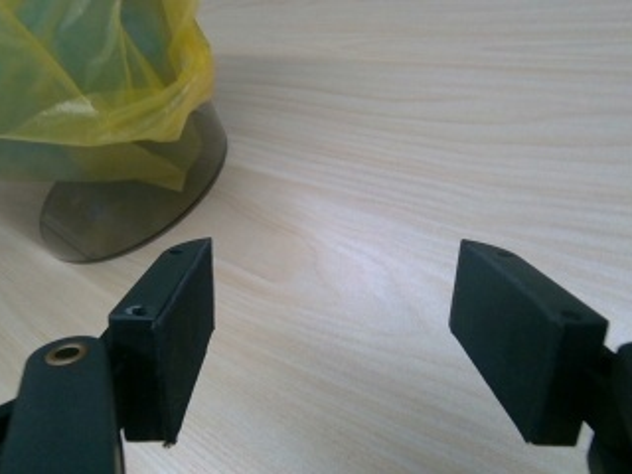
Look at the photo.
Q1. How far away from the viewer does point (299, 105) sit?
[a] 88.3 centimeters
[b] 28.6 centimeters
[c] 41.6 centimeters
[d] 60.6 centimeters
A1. [b] 28.6 centimeters

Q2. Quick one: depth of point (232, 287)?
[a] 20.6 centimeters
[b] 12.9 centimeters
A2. [a] 20.6 centimeters

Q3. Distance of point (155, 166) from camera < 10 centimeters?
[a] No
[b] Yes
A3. [a] No

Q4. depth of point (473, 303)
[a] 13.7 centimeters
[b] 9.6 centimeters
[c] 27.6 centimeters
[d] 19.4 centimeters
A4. [b] 9.6 centimeters

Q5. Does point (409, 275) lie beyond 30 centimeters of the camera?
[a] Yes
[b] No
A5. [b] No

